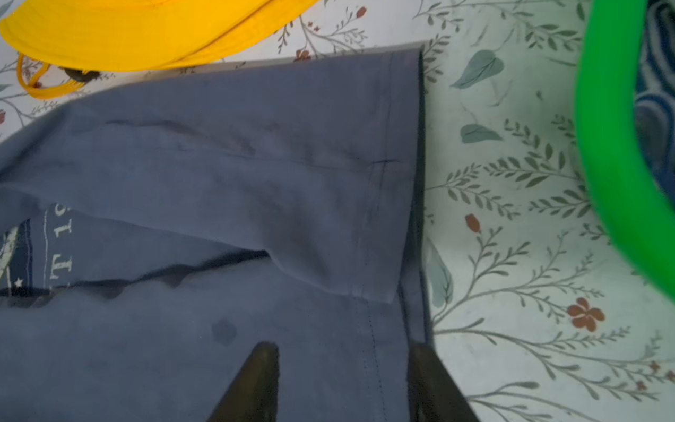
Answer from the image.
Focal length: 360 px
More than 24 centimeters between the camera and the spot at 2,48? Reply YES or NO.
YES
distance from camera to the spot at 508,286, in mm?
About 190 millimeters
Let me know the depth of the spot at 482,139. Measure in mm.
About 203 millimeters
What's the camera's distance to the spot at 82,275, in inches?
About 9.8 inches
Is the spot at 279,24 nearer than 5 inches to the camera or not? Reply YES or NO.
NO
